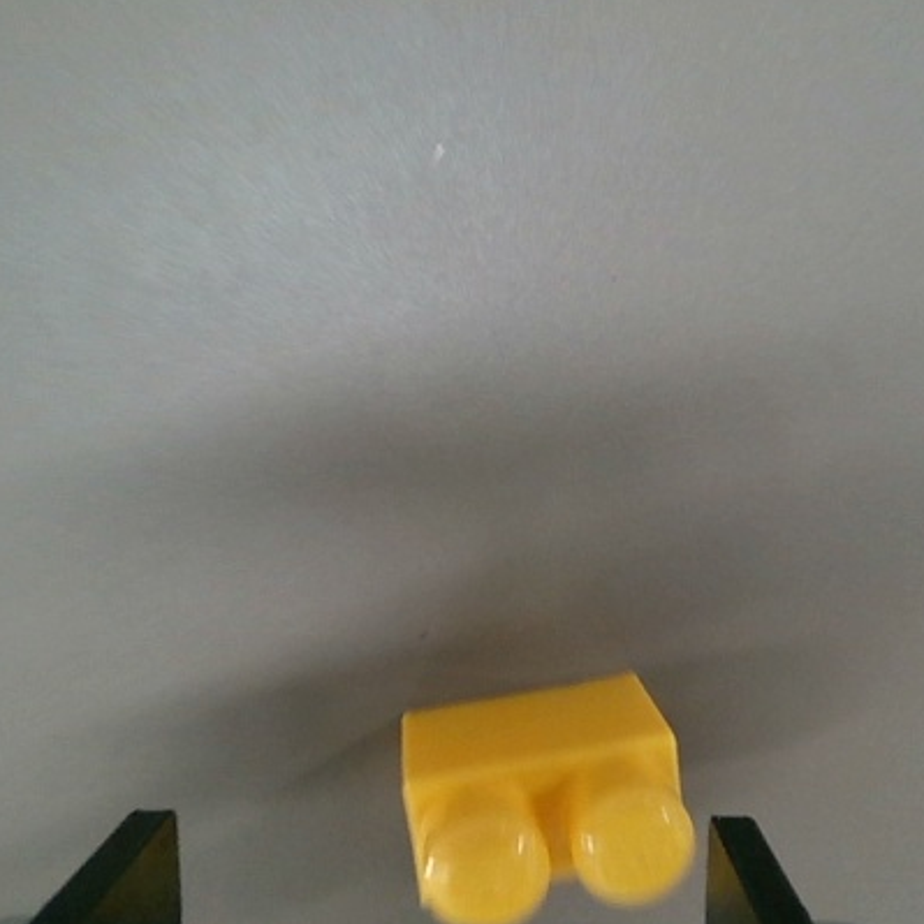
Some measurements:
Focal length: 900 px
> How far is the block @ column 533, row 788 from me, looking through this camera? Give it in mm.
200
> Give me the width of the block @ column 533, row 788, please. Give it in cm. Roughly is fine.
6
